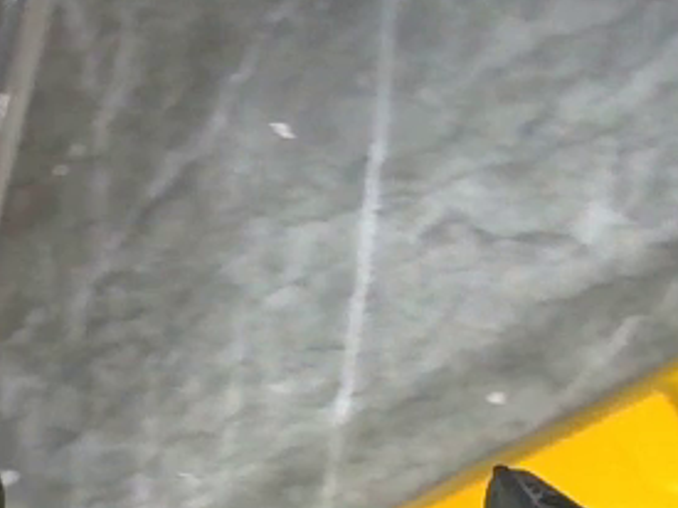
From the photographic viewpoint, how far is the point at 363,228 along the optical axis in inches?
13.16

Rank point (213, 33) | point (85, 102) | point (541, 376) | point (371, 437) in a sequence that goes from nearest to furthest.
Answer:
point (541, 376)
point (371, 437)
point (213, 33)
point (85, 102)

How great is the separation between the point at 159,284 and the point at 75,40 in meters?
0.09

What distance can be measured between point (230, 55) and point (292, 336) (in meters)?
0.09

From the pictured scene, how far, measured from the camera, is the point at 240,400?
1.169ft

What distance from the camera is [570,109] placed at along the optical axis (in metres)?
0.30

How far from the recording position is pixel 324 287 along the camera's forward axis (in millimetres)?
341

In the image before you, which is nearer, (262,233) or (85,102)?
(262,233)

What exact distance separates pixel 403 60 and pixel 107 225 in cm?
12.3

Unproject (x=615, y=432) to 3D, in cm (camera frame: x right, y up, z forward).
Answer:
(5.3, -3.5, 20.8)

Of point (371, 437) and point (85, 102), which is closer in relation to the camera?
point (371, 437)

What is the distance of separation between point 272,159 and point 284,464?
3.92 inches

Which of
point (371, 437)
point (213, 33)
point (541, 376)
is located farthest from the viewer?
point (213, 33)

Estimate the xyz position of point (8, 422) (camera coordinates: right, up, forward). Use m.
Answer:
(-0.128, -0.065, 0.404)

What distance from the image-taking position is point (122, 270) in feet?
1.24

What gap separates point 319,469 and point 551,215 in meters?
0.11

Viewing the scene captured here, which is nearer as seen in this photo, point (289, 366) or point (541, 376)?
point (541, 376)

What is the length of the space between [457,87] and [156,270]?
0.400 ft

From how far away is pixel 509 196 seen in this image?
313 mm

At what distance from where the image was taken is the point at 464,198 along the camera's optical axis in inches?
12.56

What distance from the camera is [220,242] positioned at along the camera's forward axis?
35.8 cm

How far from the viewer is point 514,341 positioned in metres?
0.31

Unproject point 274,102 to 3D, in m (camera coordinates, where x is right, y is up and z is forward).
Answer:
(-0.021, 0.048, 0.347)
